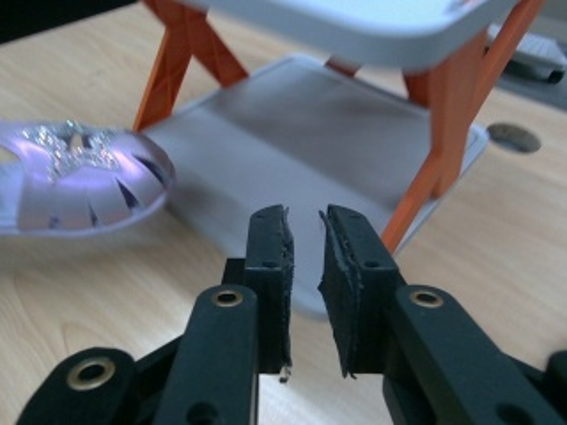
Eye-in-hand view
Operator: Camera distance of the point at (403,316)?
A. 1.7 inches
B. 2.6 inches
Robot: B.
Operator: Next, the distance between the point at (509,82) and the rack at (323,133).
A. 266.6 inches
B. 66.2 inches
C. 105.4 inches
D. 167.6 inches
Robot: B.
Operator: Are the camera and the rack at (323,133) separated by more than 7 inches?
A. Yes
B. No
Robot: A.
